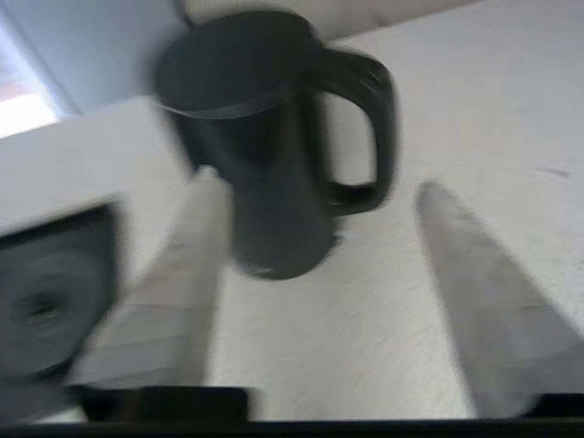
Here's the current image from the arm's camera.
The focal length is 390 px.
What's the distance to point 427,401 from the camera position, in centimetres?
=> Around 32.3 centimetres
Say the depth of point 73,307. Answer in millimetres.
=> Around 394 millimetres
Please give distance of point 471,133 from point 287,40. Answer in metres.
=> Around 0.335 metres
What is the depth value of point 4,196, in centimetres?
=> Around 53.1 centimetres
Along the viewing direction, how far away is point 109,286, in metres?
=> Around 0.412 metres
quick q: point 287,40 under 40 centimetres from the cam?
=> Yes
